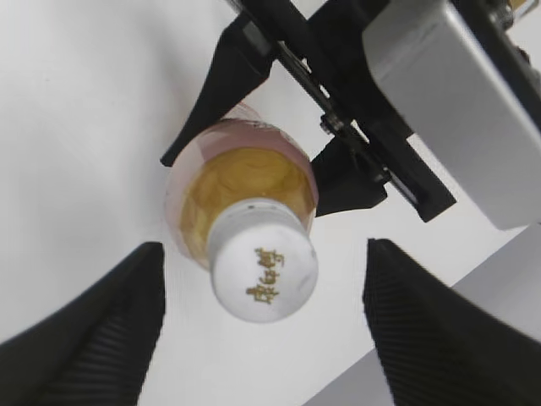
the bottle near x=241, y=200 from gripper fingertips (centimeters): 2.8
